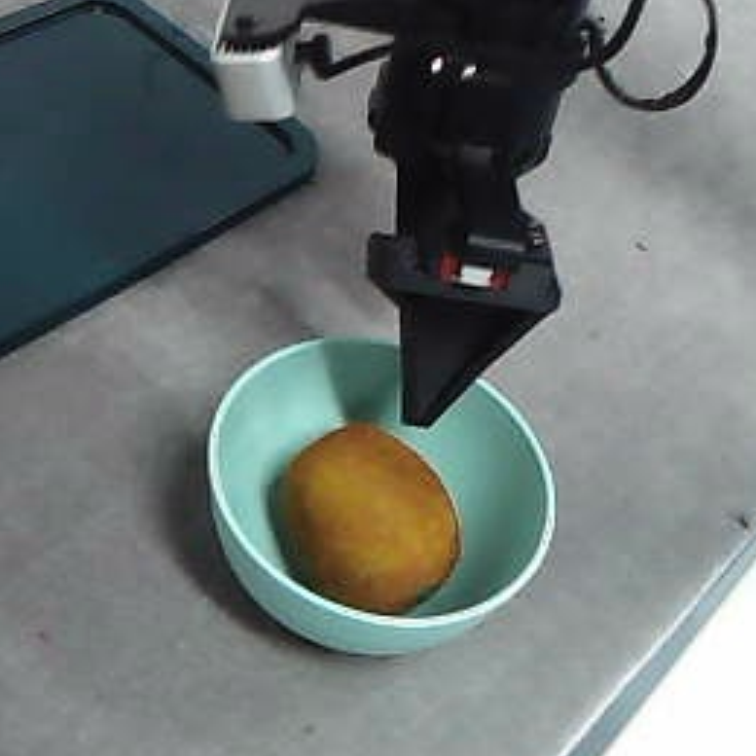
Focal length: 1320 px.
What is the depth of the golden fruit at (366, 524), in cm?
46.8
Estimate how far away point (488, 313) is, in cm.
45.4
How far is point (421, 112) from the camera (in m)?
0.423
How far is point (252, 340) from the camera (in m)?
0.548
